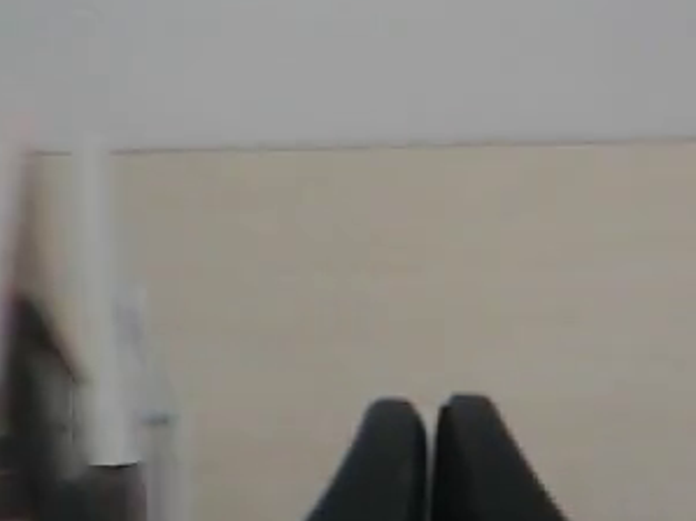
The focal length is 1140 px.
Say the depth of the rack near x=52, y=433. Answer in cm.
Its depth is about 42.6 cm.
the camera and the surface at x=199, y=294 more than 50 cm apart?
Yes
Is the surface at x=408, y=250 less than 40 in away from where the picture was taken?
Yes
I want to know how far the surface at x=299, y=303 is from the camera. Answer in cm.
Approximately 64.6 cm.
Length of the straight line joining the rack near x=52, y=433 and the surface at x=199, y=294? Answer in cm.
Around 23.0 cm, point to point.
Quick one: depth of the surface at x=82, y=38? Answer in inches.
The camera is 26.6 in from the surface at x=82, y=38.
